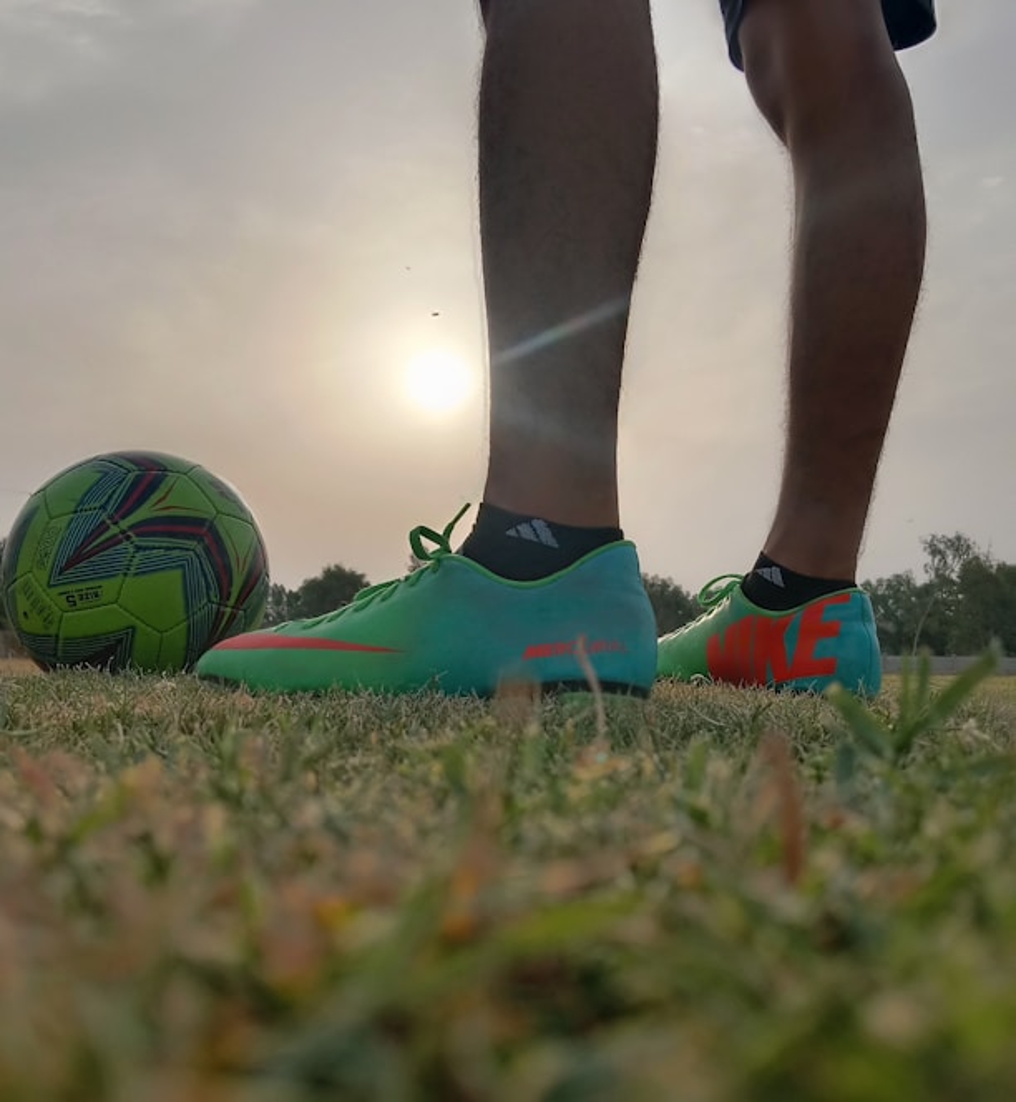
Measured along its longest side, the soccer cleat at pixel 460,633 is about 10.8 inches.
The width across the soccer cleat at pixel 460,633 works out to 4.1 inches.
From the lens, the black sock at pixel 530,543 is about 38.0 inches away.
